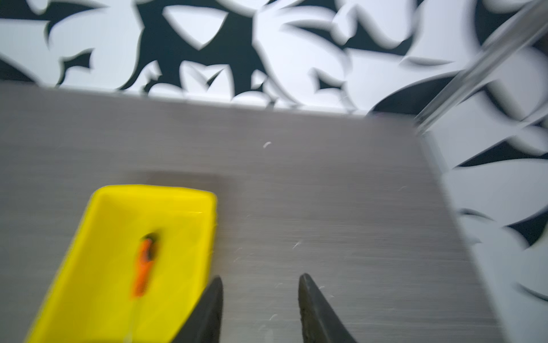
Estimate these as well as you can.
distance camera the spot at pixel column 273, row 135 Answer: 46 centimeters
Can you tell how far the spot at pixel column 234, row 261 is from the camera? Answer: 32 centimeters
Is the spot at pixel column 209, row 55 nearer the camera than the spot at pixel column 421, row 257, or is it the reverse? Answer: the spot at pixel column 421, row 257
Tell me the distance from the viewpoint to the spot at pixel column 197, row 219. Answer: 35 centimeters
Looking at this photo, is the spot at pixel column 345, row 292 or the spot at pixel column 392, row 56 farther from where the picture was taken? Answer: the spot at pixel column 392, row 56
